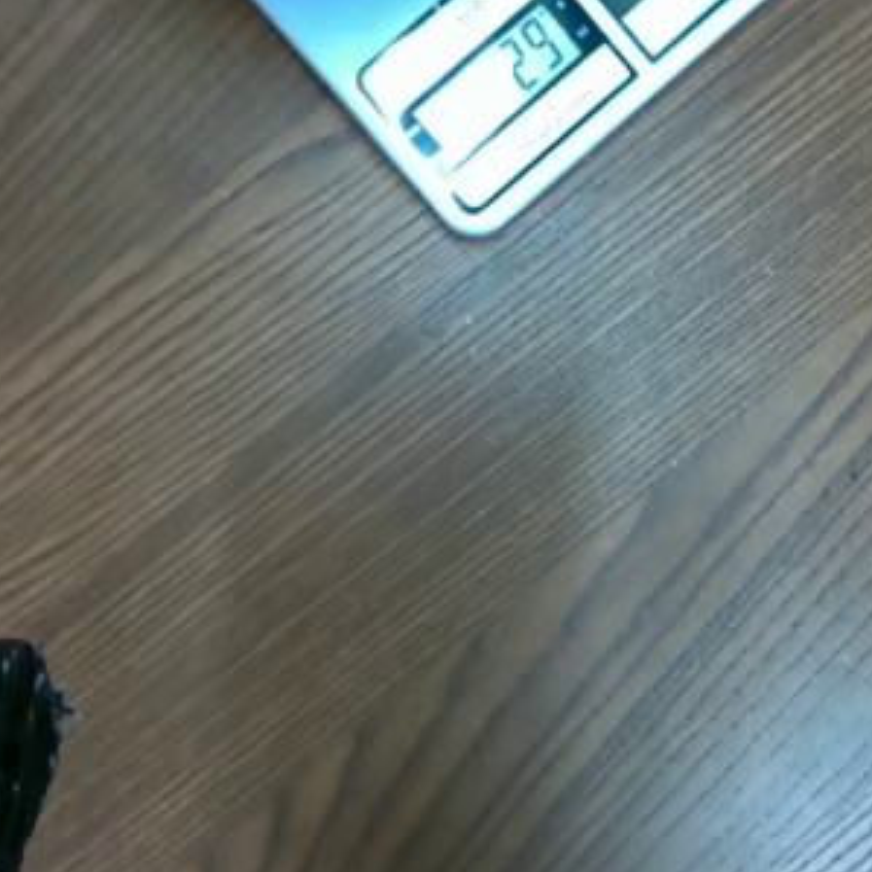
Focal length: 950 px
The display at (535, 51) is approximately 2.2 cm in width.
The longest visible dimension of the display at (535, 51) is 5.3 cm.
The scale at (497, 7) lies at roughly 28.6 cm from the camera.
